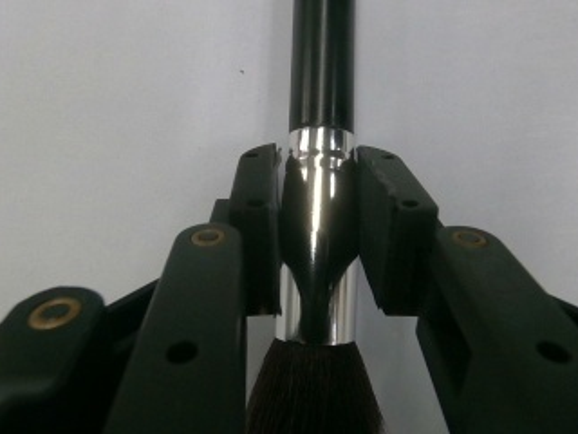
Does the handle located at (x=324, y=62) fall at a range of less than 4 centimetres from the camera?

No

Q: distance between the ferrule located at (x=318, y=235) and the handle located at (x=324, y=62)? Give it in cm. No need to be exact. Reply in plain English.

Straight-line distance, the ferrule located at (x=318, y=235) to the handle located at (x=324, y=62): 4 centimetres.

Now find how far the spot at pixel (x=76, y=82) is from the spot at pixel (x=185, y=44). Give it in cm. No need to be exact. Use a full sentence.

The real-world distance between the spot at pixel (x=185, y=44) and the spot at pixel (x=76, y=82) is approximately 3 centimetres.

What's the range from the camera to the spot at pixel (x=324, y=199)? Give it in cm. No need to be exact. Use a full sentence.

From the viewpoint of this photo, the spot at pixel (x=324, y=199) is 9 centimetres away.

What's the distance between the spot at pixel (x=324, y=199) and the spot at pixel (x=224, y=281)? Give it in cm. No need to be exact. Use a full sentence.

The distance of the spot at pixel (x=324, y=199) from the spot at pixel (x=224, y=281) is about 4 centimetres.

